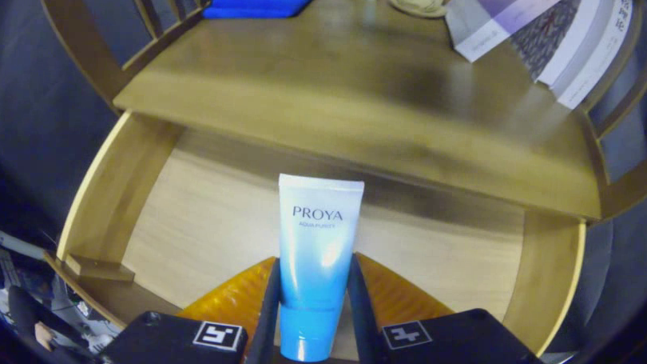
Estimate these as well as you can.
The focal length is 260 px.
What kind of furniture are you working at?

I'm working at a wooden table or desk with an open drawer.

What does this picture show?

A white-and-blue PROYA tube is held between the gripper's orange fingers over an open wooden drawer.

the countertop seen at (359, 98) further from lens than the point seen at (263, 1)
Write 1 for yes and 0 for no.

0

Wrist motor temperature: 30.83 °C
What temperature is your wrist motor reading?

My wrist motor is reading 30.83 °C.

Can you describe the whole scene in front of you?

My gripper, with its orange fingers and black-and-white markers, is holding a white-and-blue tube labelled PROYA. Behind it is an open, mostly empty wooden drawer beneath a wooden tabletop. A blue item and some printed papers or packaging lie on the top, partly cut off by the edge of the view.

